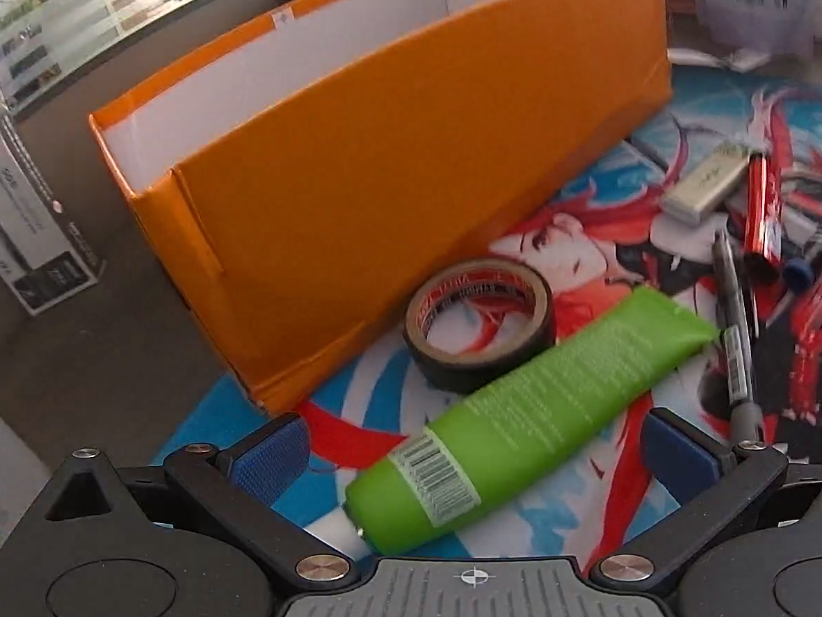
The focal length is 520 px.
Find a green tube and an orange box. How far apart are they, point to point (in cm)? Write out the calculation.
Green tube: at (519, 426), depth ≈ 14.8 cm
Orange box: at (354, 141), depth ≈ 15.5 cm
Difference in the image plane ≈ 10.1 cm
Depth difference = 15.5 - 14.8 = 0.7 cm
Straight-line distance = √(difference in the image plane² + depth difference²) = √(10.1² + 0.7²) = 10.1 cm
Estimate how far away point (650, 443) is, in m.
0.128
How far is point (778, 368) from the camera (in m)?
0.158
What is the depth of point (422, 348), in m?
0.174
